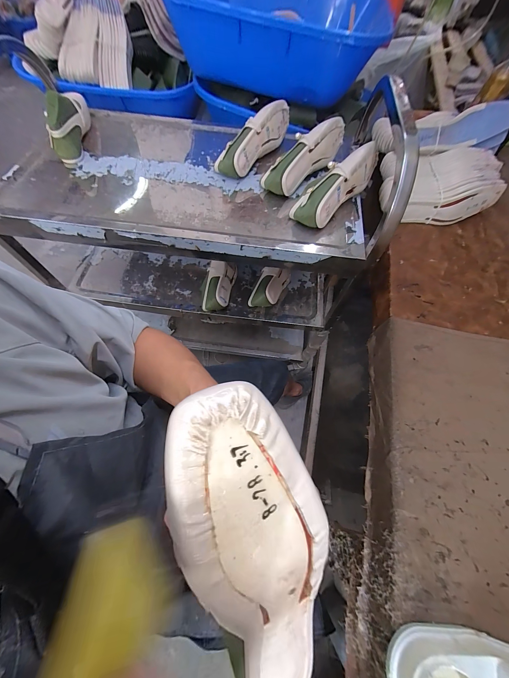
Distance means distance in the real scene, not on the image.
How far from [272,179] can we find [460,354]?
1.642 feet

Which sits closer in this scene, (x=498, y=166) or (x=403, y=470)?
(x=403, y=470)

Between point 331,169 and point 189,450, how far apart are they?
57.2cm

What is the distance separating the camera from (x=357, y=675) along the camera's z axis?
0.321 m

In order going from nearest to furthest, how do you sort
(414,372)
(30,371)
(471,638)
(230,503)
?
(230,503) → (30,371) → (471,638) → (414,372)

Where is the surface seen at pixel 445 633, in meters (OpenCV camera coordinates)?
(0.212, 0.328, 0.270)

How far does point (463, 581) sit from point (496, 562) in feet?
0.171

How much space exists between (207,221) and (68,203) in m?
0.313

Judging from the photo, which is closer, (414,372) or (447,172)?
(414,372)

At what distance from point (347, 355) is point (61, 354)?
3.667 feet

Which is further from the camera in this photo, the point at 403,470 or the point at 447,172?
the point at 447,172

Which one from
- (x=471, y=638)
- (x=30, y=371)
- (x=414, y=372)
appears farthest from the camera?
(x=414, y=372)

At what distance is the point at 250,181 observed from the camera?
0.578 metres

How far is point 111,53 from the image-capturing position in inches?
29.70

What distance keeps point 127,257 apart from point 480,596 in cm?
106.4

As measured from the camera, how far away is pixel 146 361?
1.013 ft

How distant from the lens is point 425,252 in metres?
0.528

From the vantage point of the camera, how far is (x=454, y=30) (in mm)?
1108

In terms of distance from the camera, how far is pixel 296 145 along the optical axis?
51.7 cm

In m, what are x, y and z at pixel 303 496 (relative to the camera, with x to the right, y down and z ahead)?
(0.028, 0.091, 0.140)

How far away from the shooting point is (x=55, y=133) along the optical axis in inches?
21.37

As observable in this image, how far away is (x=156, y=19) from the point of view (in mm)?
829

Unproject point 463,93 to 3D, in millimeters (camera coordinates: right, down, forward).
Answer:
(719, -843, 845)
